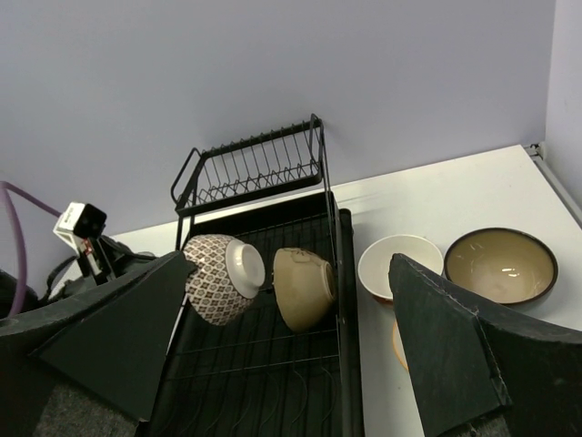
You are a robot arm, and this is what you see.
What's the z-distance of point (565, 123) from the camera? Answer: about 58.3cm
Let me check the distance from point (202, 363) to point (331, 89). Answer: about 51.1cm
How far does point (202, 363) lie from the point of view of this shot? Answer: about 53.0cm
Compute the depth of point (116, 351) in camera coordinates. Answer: about 9.5cm
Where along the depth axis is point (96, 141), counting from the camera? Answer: about 78.3cm
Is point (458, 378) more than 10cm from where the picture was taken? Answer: no
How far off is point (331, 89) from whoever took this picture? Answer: about 65.7cm
